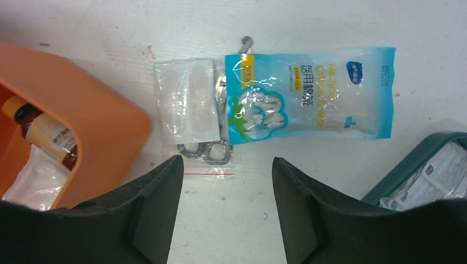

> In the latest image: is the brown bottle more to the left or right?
left
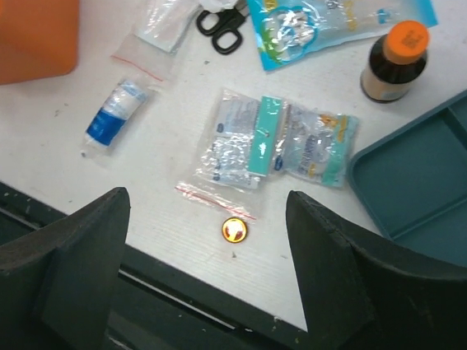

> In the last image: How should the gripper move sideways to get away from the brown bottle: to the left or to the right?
left
